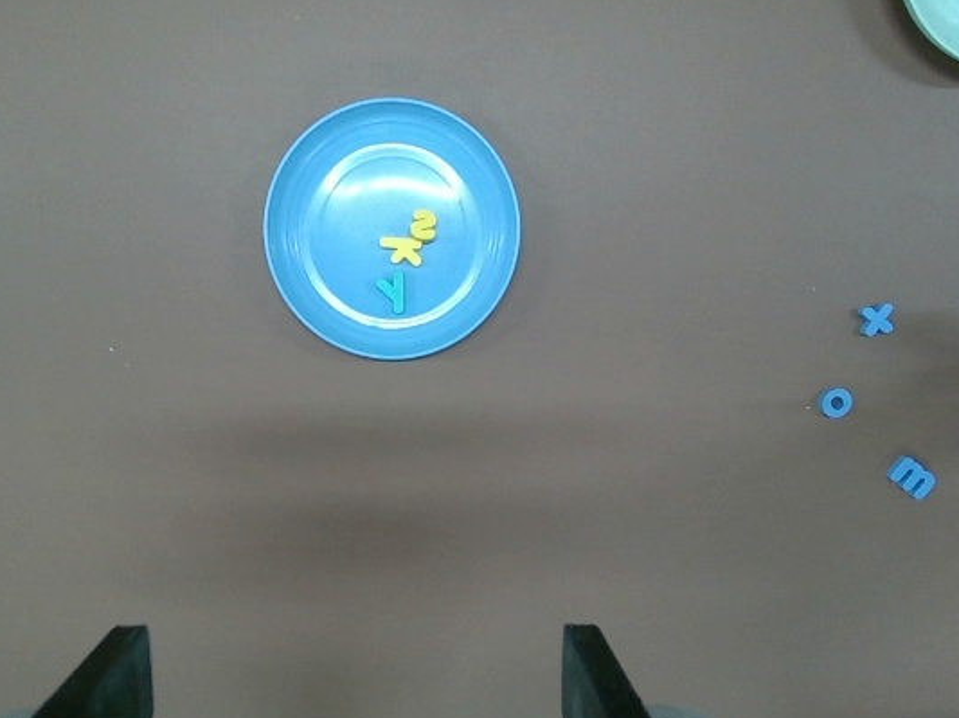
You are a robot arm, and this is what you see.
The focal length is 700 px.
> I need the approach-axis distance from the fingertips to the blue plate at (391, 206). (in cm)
40.1
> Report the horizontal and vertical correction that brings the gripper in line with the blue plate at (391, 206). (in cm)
right by 0.0, up by 16.2
